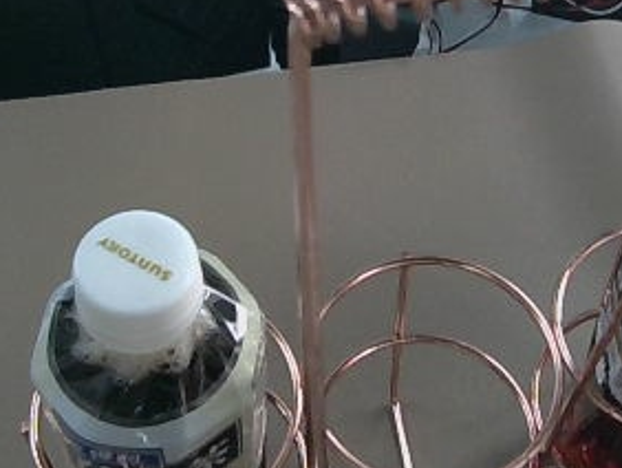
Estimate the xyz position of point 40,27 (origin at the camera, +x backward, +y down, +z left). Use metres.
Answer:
(-0.604, -0.122, 0.159)

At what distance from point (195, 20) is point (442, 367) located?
27.9 cm

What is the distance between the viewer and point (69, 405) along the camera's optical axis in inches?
10.76

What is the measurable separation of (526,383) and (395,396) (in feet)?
0.198

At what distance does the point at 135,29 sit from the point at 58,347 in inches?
15.01

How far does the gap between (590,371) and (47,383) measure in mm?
178

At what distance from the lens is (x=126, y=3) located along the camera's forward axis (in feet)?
1.987

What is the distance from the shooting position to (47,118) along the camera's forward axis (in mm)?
573

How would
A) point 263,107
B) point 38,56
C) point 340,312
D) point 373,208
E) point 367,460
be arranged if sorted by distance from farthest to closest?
point 38,56 → point 263,107 → point 373,208 → point 340,312 → point 367,460

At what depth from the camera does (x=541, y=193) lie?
20.94 inches

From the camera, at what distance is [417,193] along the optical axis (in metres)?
0.534

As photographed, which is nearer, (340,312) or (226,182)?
(340,312)

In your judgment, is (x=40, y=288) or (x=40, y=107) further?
(x=40, y=107)

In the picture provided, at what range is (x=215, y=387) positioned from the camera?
27.6cm

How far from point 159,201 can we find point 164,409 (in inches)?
10.81

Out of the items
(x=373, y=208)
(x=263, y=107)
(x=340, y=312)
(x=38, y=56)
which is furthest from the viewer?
(x=38, y=56)

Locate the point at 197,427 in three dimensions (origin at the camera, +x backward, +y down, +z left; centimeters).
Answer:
(-27.6, 5.1, 3.0)

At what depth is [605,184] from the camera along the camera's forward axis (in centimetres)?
53.3

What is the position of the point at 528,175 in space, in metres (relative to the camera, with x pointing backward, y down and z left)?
(-0.539, -0.031, -0.115)

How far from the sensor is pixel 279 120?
56.8cm

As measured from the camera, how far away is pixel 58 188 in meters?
0.544

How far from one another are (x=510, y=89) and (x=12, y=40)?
29.3cm
